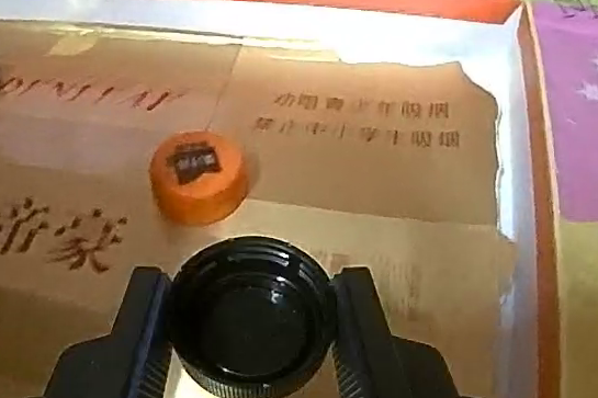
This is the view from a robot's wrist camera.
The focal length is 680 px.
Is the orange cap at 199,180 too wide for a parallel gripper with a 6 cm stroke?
No.
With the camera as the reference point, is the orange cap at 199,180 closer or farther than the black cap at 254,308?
Farther.
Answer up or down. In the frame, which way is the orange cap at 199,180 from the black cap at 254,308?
Up.
